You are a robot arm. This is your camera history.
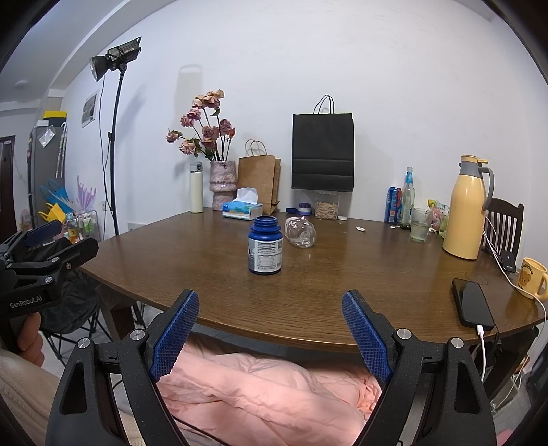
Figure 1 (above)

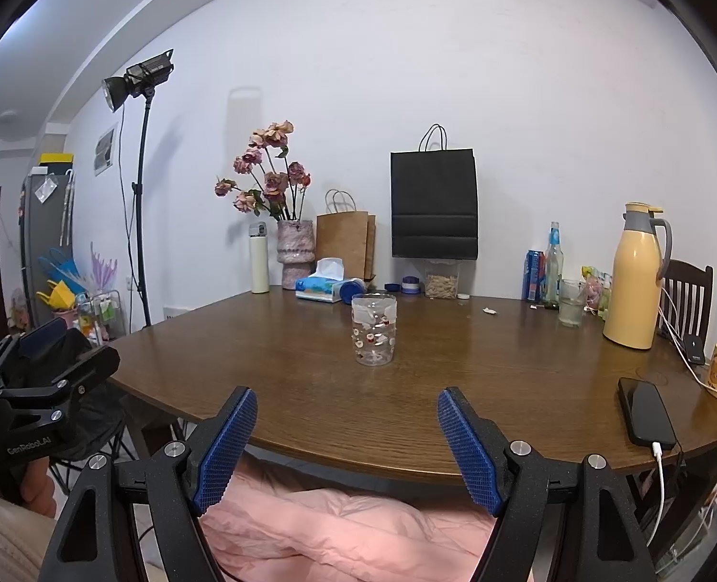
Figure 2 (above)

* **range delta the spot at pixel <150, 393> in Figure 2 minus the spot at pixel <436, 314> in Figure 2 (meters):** -0.402
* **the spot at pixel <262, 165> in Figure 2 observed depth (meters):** 1.039
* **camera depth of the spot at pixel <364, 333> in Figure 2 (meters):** 0.402
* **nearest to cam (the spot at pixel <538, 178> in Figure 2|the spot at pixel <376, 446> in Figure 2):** spot at pixel <376, 446> in Figure 2
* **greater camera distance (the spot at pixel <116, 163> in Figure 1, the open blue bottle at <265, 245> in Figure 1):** spot at pixel <116, 163> in Figure 1
